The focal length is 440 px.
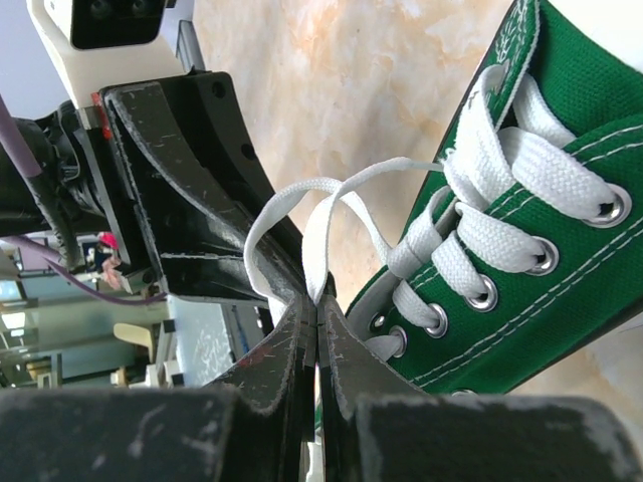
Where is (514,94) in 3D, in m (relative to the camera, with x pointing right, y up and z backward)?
(0.048, 0.036, -0.107)

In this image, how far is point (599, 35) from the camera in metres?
0.09

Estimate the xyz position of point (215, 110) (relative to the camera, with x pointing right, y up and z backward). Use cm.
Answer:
(-5.0, 6.1, -20.5)

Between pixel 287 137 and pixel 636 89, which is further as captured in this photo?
pixel 287 137

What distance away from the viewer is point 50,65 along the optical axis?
66.9cm

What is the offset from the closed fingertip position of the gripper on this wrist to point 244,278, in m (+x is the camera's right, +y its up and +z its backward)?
(-0.033, 0.004, -0.049)

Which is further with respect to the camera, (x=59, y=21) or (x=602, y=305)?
(x=59, y=21)

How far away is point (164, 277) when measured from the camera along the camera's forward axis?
0.21 meters

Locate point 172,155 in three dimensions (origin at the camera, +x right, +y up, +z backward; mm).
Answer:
(-64, 37, -188)

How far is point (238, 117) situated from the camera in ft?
0.70

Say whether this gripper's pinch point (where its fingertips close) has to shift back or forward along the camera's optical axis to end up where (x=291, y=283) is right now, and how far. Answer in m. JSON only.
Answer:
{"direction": "forward", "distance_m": 0.028}

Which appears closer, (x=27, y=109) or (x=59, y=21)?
(x=59, y=21)

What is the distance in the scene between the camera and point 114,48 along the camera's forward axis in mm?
199

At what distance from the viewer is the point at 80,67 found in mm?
189

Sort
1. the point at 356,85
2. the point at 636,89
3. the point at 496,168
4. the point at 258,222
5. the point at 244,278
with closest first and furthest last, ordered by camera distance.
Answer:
the point at 636,89 < the point at 496,168 < the point at 258,222 < the point at 244,278 < the point at 356,85

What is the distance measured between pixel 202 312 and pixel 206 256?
0.49m

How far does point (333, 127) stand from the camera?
27.9 centimetres

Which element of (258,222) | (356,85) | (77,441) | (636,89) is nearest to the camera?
(77,441)

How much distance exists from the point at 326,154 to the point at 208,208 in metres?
0.13

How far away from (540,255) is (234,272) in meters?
0.14

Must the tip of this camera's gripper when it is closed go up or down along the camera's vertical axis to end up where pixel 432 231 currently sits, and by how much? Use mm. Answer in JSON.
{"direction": "up", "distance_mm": 24}

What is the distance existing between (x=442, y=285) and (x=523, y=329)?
0.074ft

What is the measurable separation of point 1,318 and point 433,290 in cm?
518.5

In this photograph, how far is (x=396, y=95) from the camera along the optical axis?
0.719ft

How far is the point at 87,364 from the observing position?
448.5cm

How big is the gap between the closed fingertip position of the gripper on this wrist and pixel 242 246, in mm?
54
